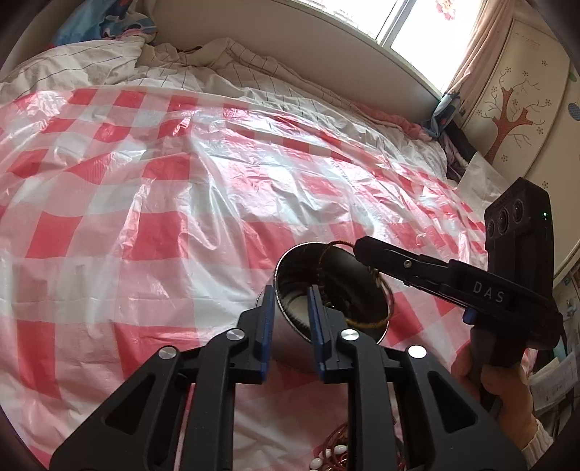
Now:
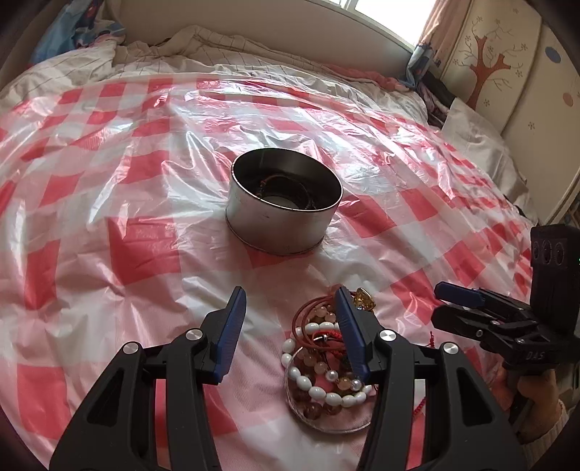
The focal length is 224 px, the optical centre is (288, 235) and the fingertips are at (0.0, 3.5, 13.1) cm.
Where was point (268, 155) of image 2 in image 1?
[311, 252]
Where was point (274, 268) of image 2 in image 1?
[307, 388]
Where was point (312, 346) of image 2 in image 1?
[339, 467]
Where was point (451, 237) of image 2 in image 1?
[464, 330]
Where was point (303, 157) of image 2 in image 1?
[351, 257]
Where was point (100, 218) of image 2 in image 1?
[104, 320]
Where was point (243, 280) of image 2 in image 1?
[275, 404]
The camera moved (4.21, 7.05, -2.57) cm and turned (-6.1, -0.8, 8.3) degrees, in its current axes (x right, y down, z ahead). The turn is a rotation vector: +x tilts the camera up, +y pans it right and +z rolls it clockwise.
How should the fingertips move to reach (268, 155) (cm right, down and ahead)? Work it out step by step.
In image 1: (311, 252)
Lens distortion: small
Corrected for the turn = (311, 252) rotated by (6.1, 0.8, -8.3) degrees = (315, 224)
Parallax in y = 224 − 155 = 69 px
Pixels from centre = 224 − 235 = -11 px
Depth = (focal length × move down − pixels from centre × move ahead) / parallax = (224 × 7.05 − (-11) × (-2.57)) / 69 = (1579.2 − 28.27) / 69 = 1550.93 / 69 = 22.5 cm
Right of the camera ≈ -2.1 cm
Down from the camera ≈ -8.5 cm
From the fingertips = (right, down, depth) − fingertips = (-2.1, -8.5, 22.5) − (0.0, 3.5, 13.1) = (-2.1, -12.0, 9.4) cm
Is that point where the fingertips would close? no
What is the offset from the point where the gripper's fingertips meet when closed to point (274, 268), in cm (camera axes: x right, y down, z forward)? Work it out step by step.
In image 1: (307, 388)
Lens distortion: too large to triangulate
Estimated depth ≈ 17.3 cm
Right of the camera = (x − centre x) × depth / focal length = (274 − 288) × 17.3 / 224 = -1.1 cm
Down from the camera = (y − centre y) × depth / focal length = (268 − 235) × 17.3 / 224 = 2.5 cm
From the fingertips = (right, down, depth) − fingertips = (-1.1, 2.5, 17.3) − (0.0, 3.5, 13.1) = (-1.1, -1.0, 4.2) cm
Is that point where the fingertips would close? no
